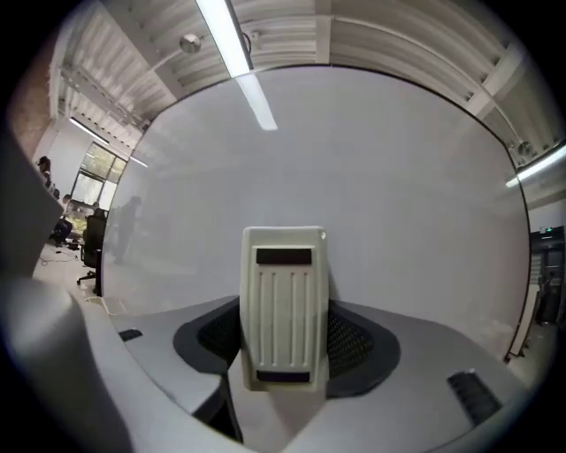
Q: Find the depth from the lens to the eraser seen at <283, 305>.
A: 7.7 centimetres, roughly.
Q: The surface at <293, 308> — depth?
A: About 7.6 centimetres from the camera.
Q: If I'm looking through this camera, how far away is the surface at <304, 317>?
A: I'd say 7.4 centimetres.
